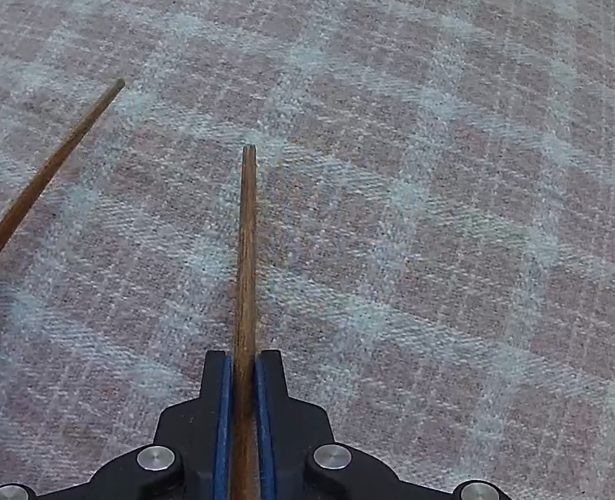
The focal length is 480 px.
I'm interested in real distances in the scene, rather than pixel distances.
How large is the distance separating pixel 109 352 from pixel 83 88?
96 millimetres

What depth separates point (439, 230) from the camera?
0.143 m

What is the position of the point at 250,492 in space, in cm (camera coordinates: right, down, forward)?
(-1.4, 6.7, 11.9)

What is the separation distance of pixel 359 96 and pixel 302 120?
0.072 ft

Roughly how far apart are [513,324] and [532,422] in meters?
0.031

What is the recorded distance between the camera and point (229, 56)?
15.7 cm

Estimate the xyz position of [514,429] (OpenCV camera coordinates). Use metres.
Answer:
(0.064, 0.054, 0.128)

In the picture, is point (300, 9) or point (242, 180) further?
point (300, 9)

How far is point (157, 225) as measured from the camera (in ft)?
0.459

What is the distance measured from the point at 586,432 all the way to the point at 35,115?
0.722 ft

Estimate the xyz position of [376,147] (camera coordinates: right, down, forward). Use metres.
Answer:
(0.023, -0.033, 0.149)

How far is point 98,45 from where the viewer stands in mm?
158

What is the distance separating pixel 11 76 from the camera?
153 mm

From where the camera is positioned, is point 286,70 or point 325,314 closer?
point 325,314

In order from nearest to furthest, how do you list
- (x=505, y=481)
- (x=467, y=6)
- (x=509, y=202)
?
(x=505, y=481) → (x=509, y=202) → (x=467, y=6)

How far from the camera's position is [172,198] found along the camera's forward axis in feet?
0.467

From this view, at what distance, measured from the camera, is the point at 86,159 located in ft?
0.475

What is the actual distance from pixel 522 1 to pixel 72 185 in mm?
197

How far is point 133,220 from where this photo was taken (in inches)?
5.51

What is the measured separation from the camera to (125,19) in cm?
16.2

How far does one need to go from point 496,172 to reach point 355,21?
7.6cm

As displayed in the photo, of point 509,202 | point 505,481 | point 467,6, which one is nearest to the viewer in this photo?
point 505,481

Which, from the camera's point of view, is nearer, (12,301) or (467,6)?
(12,301)
